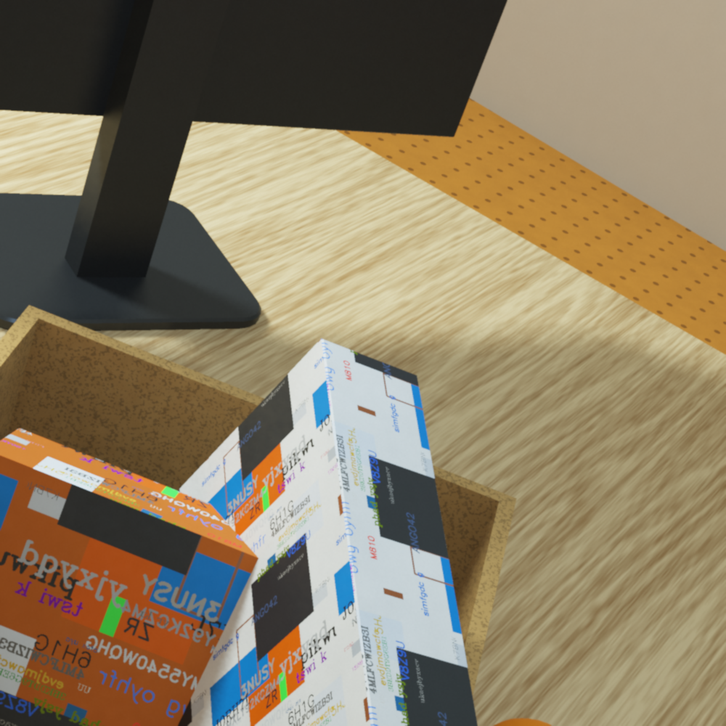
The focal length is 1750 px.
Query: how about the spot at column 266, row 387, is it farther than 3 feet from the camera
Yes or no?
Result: Yes.
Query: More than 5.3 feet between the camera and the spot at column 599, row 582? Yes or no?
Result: No.
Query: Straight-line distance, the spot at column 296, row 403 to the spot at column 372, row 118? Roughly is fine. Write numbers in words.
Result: Two feet.
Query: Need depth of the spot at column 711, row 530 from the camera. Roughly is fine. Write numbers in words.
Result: Four feet.
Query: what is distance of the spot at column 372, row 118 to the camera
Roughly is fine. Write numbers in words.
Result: Four feet.
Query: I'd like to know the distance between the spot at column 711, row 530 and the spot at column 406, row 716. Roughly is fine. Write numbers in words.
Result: Two feet.
